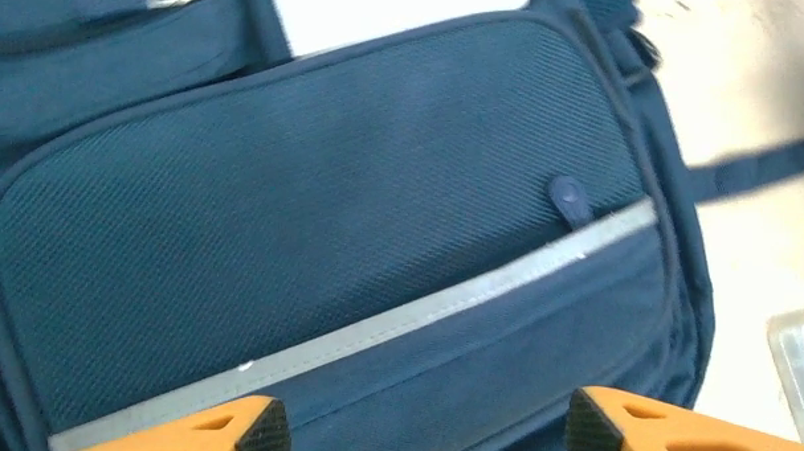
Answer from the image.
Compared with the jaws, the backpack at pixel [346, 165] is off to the left.
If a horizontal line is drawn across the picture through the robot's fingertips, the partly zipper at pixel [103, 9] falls above it.
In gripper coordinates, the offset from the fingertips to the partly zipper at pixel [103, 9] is 0.127 metres to the left, 0.060 metres up and 0.147 metres forward.
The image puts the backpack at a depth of 0.191 metres.
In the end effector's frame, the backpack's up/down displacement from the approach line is 0.008 metres up.
